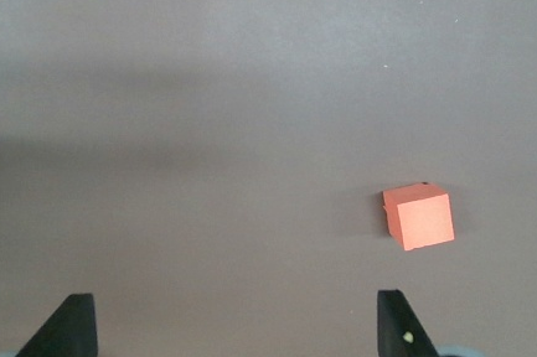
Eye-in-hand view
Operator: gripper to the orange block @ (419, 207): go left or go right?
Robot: In this image, the orange block @ (419, 207) sits on the gripper's right.
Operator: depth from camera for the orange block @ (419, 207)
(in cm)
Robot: The distance between the lens and the orange block @ (419, 207) is 55.9 centimetres.
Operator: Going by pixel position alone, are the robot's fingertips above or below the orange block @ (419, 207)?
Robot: In the shot, the robot's fingertips are below the orange block @ (419, 207).
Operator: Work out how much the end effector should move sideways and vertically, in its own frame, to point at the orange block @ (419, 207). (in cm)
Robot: The alignment correction needed for the orange block @ (419, 207) in the gripper's own frame is 19.0 centimetres to the right and 8.4 centimetres down.
